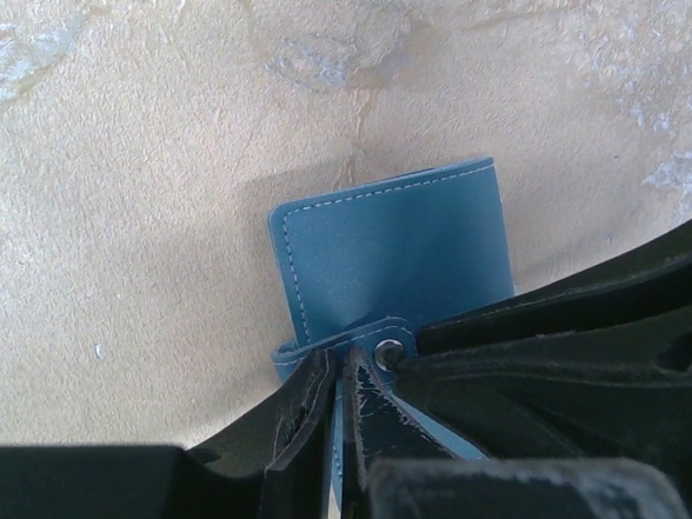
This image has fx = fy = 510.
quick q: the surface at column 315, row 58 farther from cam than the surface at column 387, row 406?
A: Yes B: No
A: Yes
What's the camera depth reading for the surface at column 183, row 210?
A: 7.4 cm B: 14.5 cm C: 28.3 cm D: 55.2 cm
B: 14.5 cm
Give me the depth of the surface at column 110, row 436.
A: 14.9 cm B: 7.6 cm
A: 14.9 cm
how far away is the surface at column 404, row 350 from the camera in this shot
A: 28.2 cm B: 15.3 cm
B: 15.3 cm
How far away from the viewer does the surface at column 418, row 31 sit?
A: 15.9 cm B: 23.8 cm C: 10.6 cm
A: 15.9 cm
